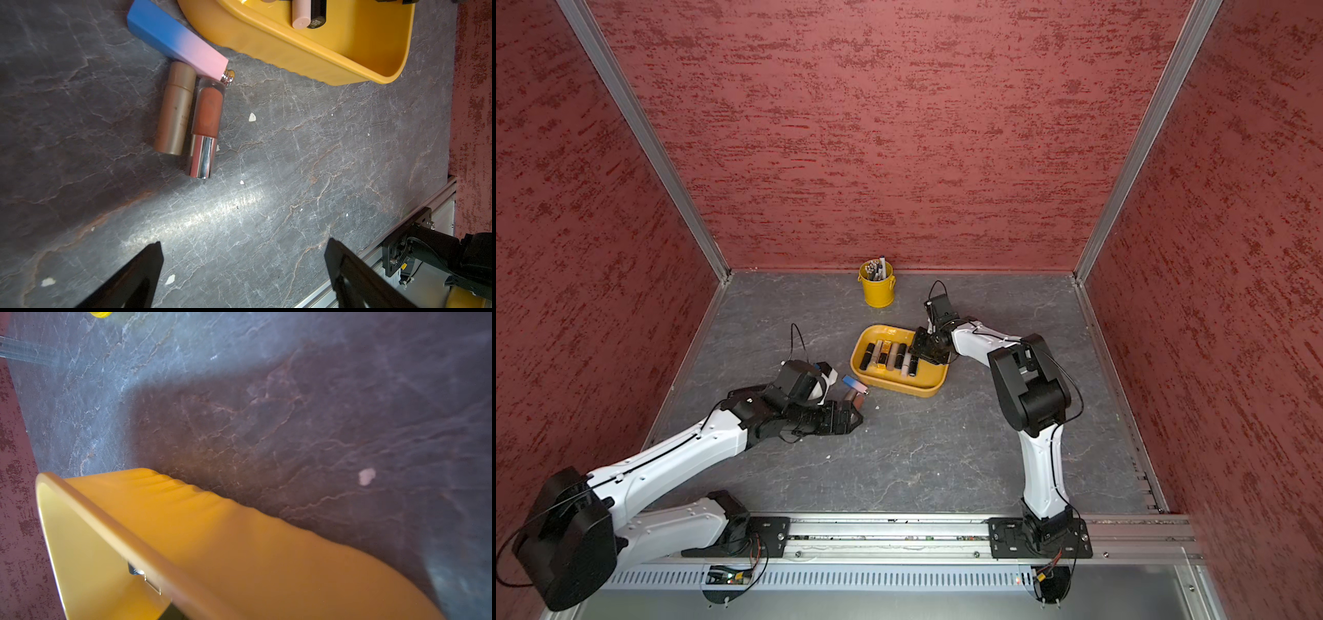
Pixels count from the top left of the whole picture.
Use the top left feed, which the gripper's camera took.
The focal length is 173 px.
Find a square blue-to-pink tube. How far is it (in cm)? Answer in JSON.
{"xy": [177, 39], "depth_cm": 12.5}
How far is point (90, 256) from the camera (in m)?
0.126
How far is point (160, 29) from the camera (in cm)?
11.9
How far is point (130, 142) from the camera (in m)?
0.133
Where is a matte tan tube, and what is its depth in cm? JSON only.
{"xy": [175, 109], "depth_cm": 12.8}
